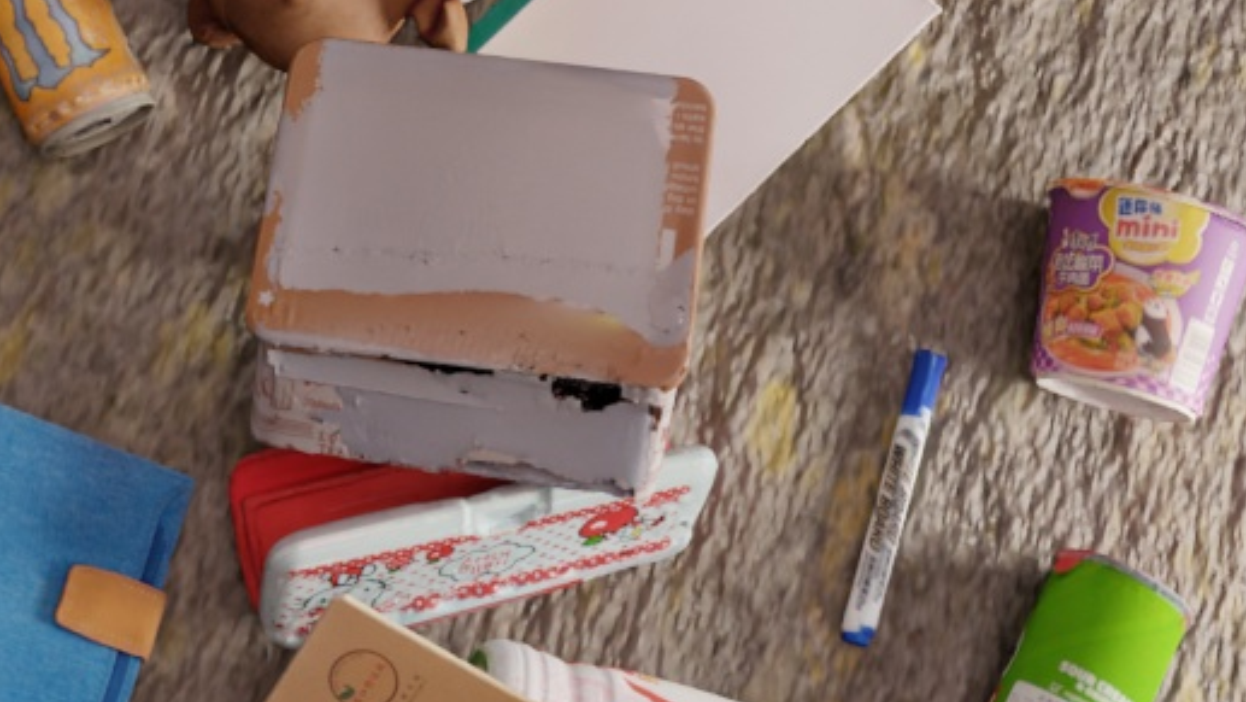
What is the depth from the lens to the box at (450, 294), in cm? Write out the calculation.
Opposite edges: (254, 240), (697, 291)
True span across the line of sight ≈ 18.5 cm
Apparent span = √((697 − 254)² + (291 − 240)²) = 446 px
Focal length ≈ 2210 px
Depth = focal length × true span ÷ apparent span = 2210 × 18.5 ÷ 446 = 91.7 cm
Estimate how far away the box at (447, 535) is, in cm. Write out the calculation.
Opposite edges: (235, 541), (693, 535)
True span across the line of sight ≈ 19.9 cm
Apparent span = √((693 − 235)² + (541 − 535)²) = 458 px
Depth = focal length × true span ÷ apparent span = 2210 × 19.9 ÷ 458 = 96.0 cm
